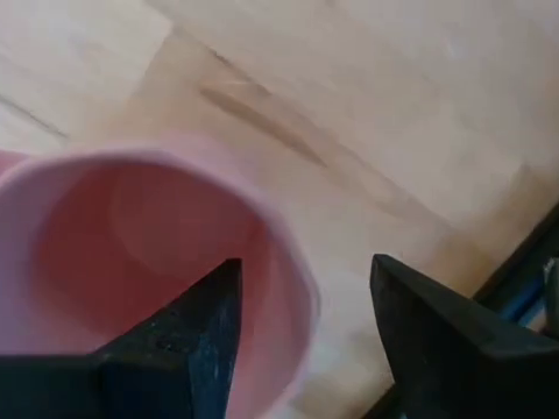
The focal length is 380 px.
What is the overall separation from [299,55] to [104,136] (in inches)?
3.62

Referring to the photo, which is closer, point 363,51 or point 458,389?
point 458,389

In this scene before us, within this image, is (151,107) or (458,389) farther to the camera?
(151,107)

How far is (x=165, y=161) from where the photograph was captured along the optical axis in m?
0.169

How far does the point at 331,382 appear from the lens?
219 mm

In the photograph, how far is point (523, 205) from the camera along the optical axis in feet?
0.634

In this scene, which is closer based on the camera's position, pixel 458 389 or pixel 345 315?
pixel 458 389

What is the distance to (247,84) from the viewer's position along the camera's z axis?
0.537 ft

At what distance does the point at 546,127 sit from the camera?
0.181m

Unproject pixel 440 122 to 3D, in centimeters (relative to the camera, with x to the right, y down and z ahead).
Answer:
(7.4, -4.0, 17.7)

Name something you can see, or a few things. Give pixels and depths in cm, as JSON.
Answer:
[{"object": "coral pink mug", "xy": [121, 268], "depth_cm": 18.2}]

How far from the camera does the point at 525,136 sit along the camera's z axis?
182mm

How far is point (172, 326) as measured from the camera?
0.065 m

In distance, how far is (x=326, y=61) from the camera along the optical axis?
16.4 centimetres

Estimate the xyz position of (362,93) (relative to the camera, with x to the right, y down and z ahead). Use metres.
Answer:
(0.037, -0.051, 0.169)

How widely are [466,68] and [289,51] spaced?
79mm

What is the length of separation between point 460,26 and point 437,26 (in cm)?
1.0

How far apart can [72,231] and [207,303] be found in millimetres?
126
